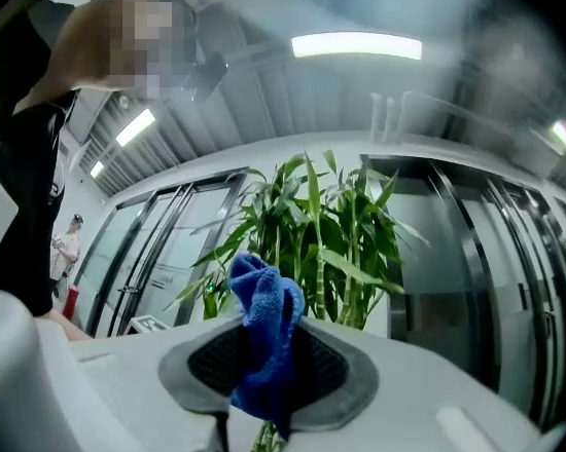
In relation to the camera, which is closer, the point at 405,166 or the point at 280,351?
the point at 280,351

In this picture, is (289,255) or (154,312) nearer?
(289,255)

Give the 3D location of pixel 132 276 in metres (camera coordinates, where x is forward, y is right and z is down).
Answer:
(1.133, -1.544, 0.497)

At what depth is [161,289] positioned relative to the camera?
3.440 ft

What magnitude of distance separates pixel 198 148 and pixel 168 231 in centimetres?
162.9

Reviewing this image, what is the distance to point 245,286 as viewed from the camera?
93 mm

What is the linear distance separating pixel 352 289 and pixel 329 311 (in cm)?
34.1

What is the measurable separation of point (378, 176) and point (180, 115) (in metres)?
2.716

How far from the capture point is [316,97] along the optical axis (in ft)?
5.047

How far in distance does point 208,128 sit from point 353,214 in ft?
8.209

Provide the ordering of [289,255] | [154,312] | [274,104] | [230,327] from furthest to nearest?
1. [274,104]
2. [154,312]
3. [289,255]
4. [230,327]

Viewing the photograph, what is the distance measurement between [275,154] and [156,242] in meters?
1.611

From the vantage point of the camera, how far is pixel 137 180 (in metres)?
2.940

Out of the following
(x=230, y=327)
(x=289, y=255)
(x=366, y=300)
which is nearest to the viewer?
(x=230, y=327)

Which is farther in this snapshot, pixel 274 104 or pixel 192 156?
pixel 192 156

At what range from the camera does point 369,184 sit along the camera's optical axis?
1088 millimetres

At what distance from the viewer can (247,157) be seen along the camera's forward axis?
183.8 cm

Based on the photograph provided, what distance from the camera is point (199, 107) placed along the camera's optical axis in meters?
1.719

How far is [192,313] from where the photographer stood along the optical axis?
0.805 meters

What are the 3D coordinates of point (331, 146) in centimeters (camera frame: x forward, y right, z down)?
(156.9, 53.1, -86.6)

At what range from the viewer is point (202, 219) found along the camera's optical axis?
143.1cm

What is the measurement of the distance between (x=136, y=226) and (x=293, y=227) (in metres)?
2.520

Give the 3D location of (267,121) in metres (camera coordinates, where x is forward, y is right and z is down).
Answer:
(1.846, -0.194, -1.378)
